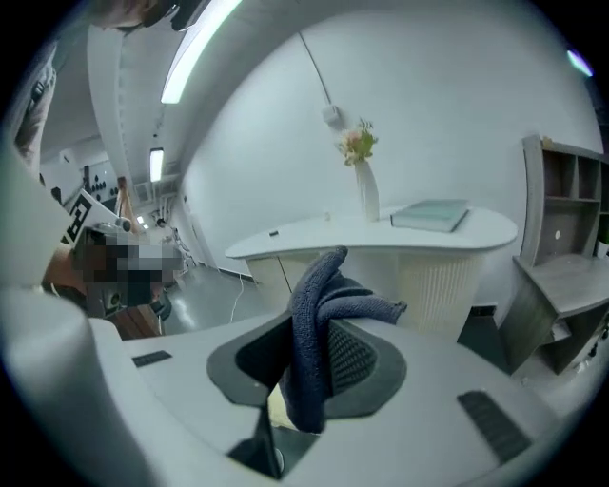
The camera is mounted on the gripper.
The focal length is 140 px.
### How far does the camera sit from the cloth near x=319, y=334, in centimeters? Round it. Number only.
9

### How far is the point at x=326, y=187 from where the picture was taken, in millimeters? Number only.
857

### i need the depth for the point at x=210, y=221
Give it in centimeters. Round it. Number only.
210

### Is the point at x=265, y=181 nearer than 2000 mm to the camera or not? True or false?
true

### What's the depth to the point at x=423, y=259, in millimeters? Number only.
297

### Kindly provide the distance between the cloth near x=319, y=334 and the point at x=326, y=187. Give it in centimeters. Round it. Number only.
88

